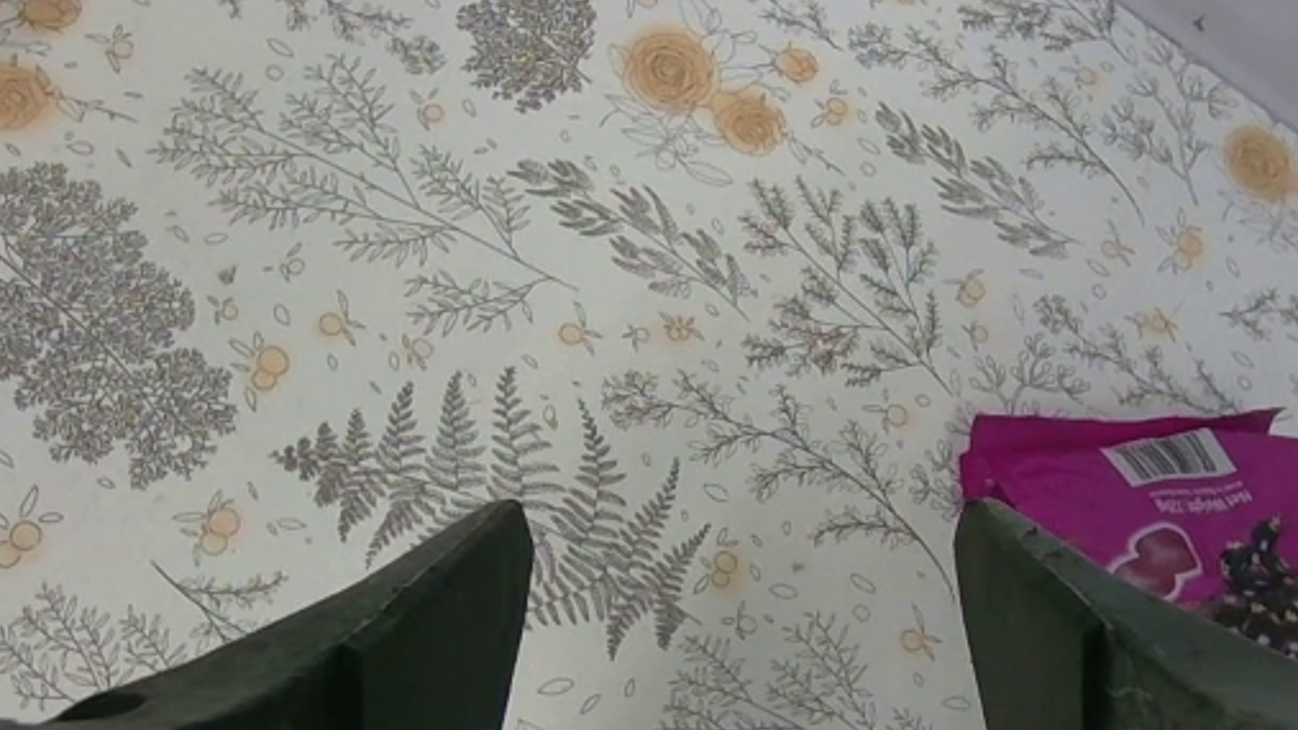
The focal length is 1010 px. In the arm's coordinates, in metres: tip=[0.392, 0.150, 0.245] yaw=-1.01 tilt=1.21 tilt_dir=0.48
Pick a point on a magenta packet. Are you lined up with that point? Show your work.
Magenta packet: pixel (1173, 518)
Spot straight below the gripper: (610, 657)
Gap right in the image ≈ 0.189 m
Gap up in the image ≈ 0.043 m
Image right, in the arm's axes = (cos(yaw), sin(yaw)) = (cos(-1.01), sin(-1.01)) = (0.532, -0.847)
Image up, in the arm's axes = (-sin(yaw), cos(yaw)) = (0.847, 0.532)
Move = gap right × image right + gap up × image up = 0.189 × (0.532, -0.847) + 0.043 × (0.847, 0.532) = (0.137, -0.137) m
Goal = tip + move = (0.392, 0.150) + (0.137, -0.137) = (0.529, 0.013) m
Length of the move = √(0.137² + (-0.137)²) = 0.194 m
Lined up (within 0.02 m)? 0.194 ≥ 0.02, so no
